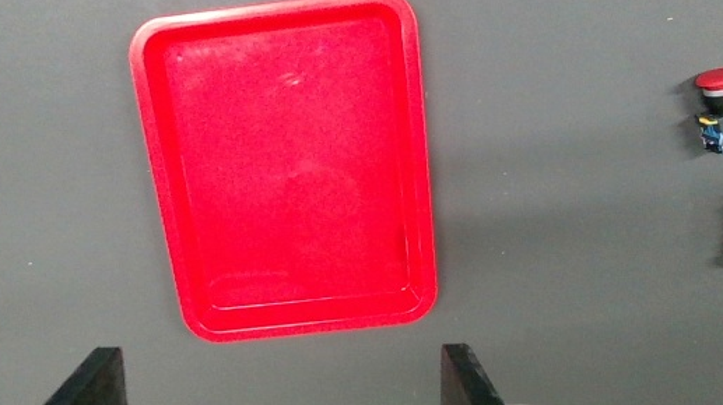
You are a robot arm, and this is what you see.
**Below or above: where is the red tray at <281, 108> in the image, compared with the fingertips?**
Above

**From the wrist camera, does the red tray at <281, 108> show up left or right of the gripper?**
left

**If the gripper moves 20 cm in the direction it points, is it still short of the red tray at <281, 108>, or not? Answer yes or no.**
Yes

